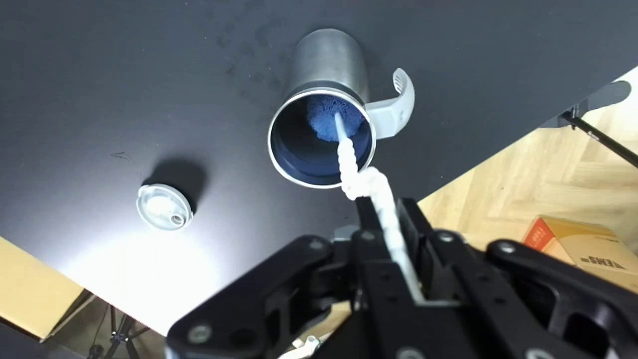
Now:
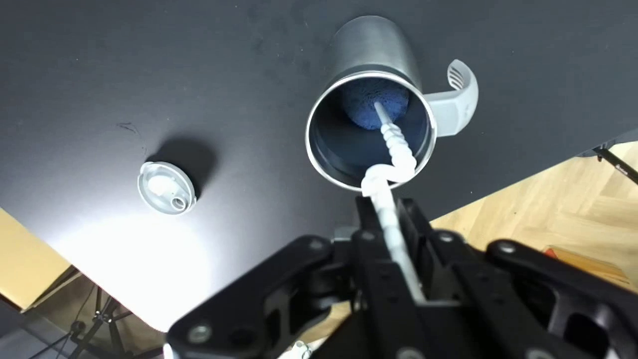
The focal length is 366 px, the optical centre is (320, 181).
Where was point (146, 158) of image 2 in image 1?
[142, 182]
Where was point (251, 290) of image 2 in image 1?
on the gripper
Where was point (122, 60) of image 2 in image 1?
[109, 97]
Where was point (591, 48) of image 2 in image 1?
[525, 38]
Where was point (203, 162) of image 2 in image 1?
[195, 180]
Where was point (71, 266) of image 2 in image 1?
[83, 291]
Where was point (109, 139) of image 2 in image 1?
[106, 169]
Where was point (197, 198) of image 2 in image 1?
[194, 213]
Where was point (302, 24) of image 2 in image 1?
[267, 46]
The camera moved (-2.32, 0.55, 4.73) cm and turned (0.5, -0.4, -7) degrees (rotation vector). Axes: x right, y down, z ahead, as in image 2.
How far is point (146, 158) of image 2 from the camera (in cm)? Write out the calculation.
In image 1: (142, 182)
Lens distortion: small
Without the rotation = (142, 182) rotated by (-0.5, 0.4, 7) degrees = (146, 164)
Disparity in y = 164 - 158 = 6 px, too small to triangulate
Depth: about 54.1 cm
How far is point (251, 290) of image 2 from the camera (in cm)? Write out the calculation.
In image 1: it moves with the camera, so can't triangulate
Depth: about 9.7 cm
